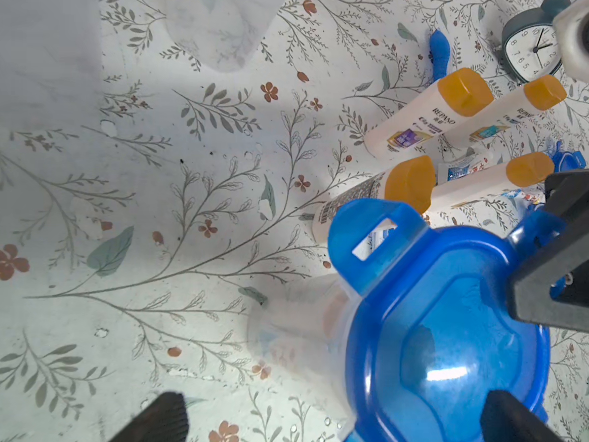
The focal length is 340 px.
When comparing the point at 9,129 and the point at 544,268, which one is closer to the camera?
the point at 544,268

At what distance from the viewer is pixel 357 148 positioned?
12.71 inches

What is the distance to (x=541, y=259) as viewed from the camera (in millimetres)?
98

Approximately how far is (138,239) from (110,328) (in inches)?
2.09

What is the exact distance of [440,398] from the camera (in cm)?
10.3

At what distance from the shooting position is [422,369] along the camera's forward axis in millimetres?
102

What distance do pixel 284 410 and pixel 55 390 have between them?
0.452ft

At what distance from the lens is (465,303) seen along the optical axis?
105mm

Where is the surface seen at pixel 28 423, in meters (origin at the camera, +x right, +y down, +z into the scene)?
(-0.139, 0.101, 0.204)

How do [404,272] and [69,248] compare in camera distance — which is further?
[69,248]

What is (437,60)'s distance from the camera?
0.386m

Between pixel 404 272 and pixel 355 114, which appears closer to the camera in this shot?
pixel 404 272

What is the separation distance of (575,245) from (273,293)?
0.205 m

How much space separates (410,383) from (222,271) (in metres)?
0.177

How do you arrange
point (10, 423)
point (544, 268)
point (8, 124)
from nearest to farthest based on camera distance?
point (544, 268), point (10, 423), point (8, 124)

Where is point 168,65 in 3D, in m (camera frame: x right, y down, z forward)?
(-0.090, -0.108, 0.266)

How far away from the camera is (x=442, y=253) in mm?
103

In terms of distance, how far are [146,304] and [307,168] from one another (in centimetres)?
15.4

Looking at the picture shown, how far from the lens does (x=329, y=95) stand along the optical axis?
31.9 cm

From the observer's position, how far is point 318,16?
0.331 meters

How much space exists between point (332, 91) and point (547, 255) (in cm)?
26.2

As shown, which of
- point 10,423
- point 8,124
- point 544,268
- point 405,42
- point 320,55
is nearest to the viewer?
point 544,268

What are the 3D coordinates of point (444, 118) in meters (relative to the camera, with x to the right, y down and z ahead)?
(0.121, -0.078, 0.258)
